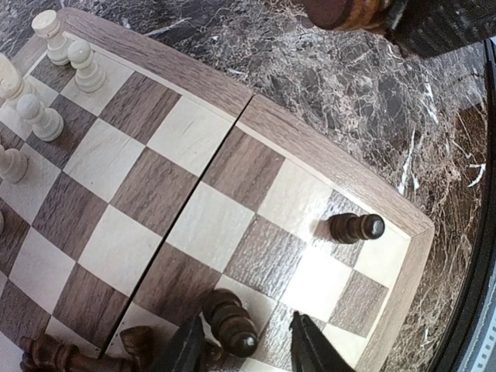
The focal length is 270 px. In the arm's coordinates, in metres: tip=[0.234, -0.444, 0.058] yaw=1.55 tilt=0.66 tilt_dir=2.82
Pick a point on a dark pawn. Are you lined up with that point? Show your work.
Dark pawn: pixel (349, 228)
Spot straight below the gripper: (247, 327)
Error right in the picture ≈ 0.049 m
Error up in the picture ≈ 0.038 m
Picture right, in the arm's axes = (cos(yaw), sin(yaw)) = (cos(1.55), sin(1.55)) = (0.021, 1.000)
Picture up, in the arm's axes = (-sin(yaw), cos(yaw)) = (-1.000, 0.021)
Move = error right × picture right + error up × picture up = 0.049 × (0.021, 1.000) + 0.038 × (-1.000, 0.021) = (-0.037, 0.050) m
Target = tip + move = (0.234, -0.444) + (-0.037, 0.050) = (0.197, -0.394) m
Distance to move = √((-0.037)² + 0.050²) = 0.062 m
Lined up (within 0.02 m)? 0.062 ≥ 0.02, so no
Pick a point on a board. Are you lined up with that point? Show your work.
Board: pixel (180, 187)
Spot straight below the gripper: (247, 327)
Error right in the picture ≈ -0.026 m
Error up in the picture ≈ 0.057 m
Picture right, in the arm's axes = (cos(yaw), sin(yaw)) = (cos(1.55), sin(1.55)) = (0.021, 1.000)
Picture up, in the arm's axes = (-sin(yaw), cos(yaw)) = (-1.000, 0.021)
Move = error right × picture right + error up × picture up = -0.026 × (0.021, 1.000) + 0.057 × (-1.000, 0.021) = (-0.058, -0.025) m
Target = tip + move = (0.234, -0.444) + (-0.058, -0.025) = (0.176, -0.469) m
Distance to move = √((-0.058)² + (-0.025)²) = 0.063 m
Lined up (within 0.02 m)? 0.063 ≥ 0.02, so no
